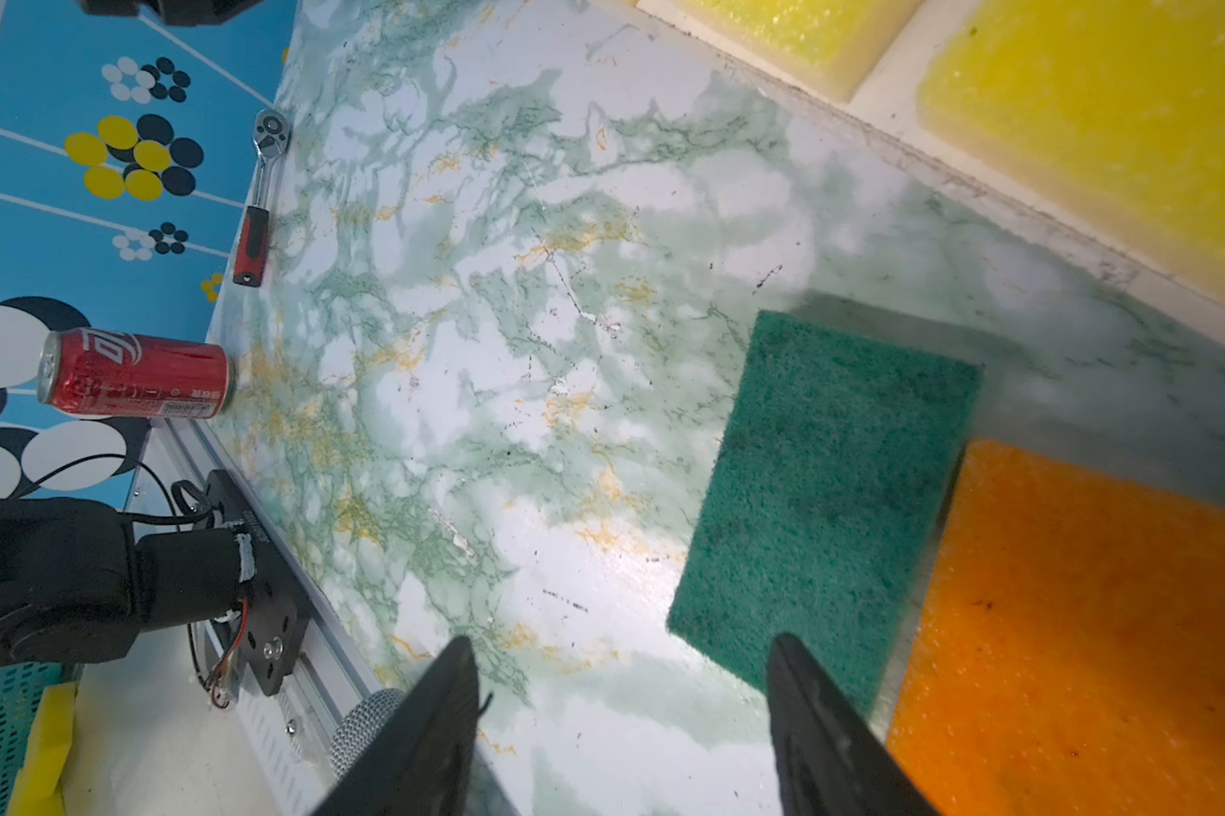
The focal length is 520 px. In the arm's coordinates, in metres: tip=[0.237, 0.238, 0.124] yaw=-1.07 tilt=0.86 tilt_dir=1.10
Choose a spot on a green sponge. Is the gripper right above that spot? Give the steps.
Green sponge: pixel (849, 420)
Spot straight below the gripper: (771, 579)
Error right in the image ~ 0.030 m
Error up in the image ~ 0.048 m
Image right, in the arm's axes = (cos(yaw), sin(yaw)) = (cos(-1.07), sin(-1.07)) = (0.480, -0.877)
Image up, in the arm's axes = (-sin(yaw), cos(yaw)) = (0.877, 0.480)
Move = error right * image right + error up * image up = 0.030 * (0.480, -0.877) + 0.048 * (0.877, 0.480) = (0.056, -0.003) m
New position = tip + move = (0.237, 0.238) + (0.056, -0.003) = (0.293, 0.235) m
Length of the move = sqrt(0.056**2 + (-0.003)**2) = 0.056 m
Lined up (within 0.02 m)? 0.056 >= 0.02, so no
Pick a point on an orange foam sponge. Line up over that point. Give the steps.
Orange foam sponge: pixel (1123, 609)
Spot straight below the gripper: (771, 579)
Error right in the image ~ 0.087 m
Error up in the image ~ 0.000 m
Image right, in the arm's axes = (cos(yaw), sin(yaw)) = (cos(-1.07), sin(-1.07)) = (0.480, -0.877)
Image up, in the arm's axes = (-sin(yaw), cos(yaw)) = (0.877, 0.480)
Move = error right * image right + error up * image up = 0.087 * (0.480, -0.877) + 0.000 * (0.877, 0.480) = (0.042, -0.076) m
New position = tip + move = (0.237, 0.238) + (0.042, -0.076) = (0.279, 0.162) m
Length of the move = sqrt(0.042**2 + (-0.076)**2) = 0.087 m
Lined up before moving (within 0.02 m)? 0.087 >= 0.02, so no
